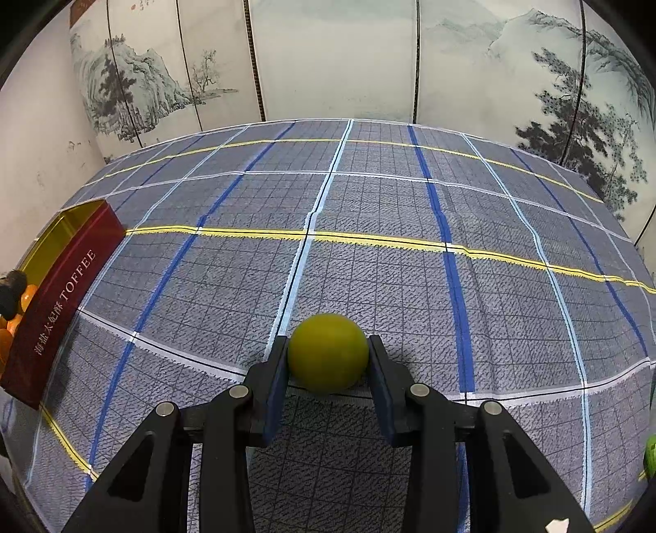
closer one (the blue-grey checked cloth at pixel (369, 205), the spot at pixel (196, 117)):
blue-grey checked cloth at pixel (369, 205)
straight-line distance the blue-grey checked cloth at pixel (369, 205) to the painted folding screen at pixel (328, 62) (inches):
25.9
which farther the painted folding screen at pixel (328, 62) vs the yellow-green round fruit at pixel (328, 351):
painted folding screen
